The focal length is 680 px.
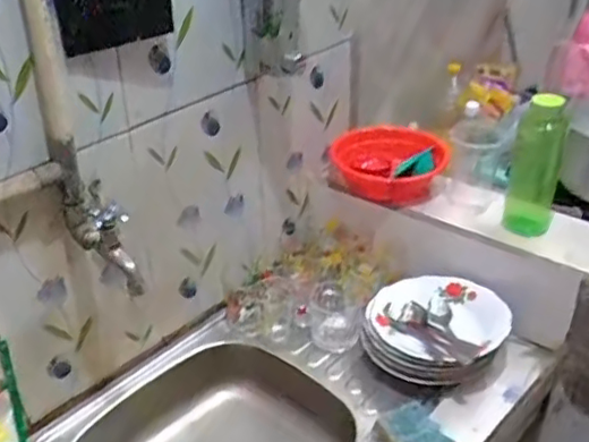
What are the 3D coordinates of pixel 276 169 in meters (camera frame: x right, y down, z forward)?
(-0.030, -0.088, 1.164)

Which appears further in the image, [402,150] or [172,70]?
[402,150]

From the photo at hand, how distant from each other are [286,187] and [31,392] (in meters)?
0.539

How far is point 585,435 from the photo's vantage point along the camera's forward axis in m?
1.092

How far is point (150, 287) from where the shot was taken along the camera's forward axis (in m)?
1.058

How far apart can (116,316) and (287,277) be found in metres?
0.298

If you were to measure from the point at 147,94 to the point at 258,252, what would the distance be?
15.30 inches

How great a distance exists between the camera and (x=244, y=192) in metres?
1.123

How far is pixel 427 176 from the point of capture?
117.5cm

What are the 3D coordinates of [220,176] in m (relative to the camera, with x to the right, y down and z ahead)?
(-0.117, -0.071, 1.069)

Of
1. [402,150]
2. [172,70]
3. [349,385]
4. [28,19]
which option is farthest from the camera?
[402,150]

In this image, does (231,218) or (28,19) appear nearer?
(28,19)

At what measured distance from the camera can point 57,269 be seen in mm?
897

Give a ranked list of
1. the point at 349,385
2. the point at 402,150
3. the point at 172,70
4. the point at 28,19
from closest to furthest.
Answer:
1. the point at 28,19
2. the point at 172,70
3. the point at 349,385
4. the point at 402,150

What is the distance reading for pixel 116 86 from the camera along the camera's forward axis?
2.793 ft

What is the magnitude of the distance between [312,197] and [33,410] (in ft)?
1.950

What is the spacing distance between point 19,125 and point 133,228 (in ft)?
0.885

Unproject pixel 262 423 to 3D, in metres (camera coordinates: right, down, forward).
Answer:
(-0.053, 0.329, 1.104)

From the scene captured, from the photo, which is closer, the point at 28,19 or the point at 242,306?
the point at 28,19

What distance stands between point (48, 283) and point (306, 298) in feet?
1.432

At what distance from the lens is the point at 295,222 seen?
1.273 m

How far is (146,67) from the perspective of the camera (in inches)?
34.34

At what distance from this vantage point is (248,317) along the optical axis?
1.125 m
